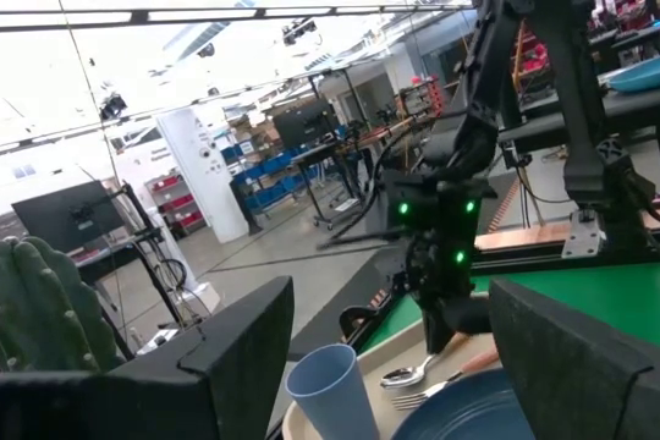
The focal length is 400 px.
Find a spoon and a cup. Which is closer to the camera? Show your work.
Spoon: at (402, 378), depth ~ 55.9 cm
Cup: at (340, 391), depth ~ 42.9 cm
Comparison: 42.9 < 55.9
Closer: cup
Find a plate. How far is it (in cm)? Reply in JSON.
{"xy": [472, 410], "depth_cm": 46.4}
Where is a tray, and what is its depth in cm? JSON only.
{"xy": [399, 352], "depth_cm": 62.3}
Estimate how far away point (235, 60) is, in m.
5.213
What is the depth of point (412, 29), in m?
5.067
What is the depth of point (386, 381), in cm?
56.0
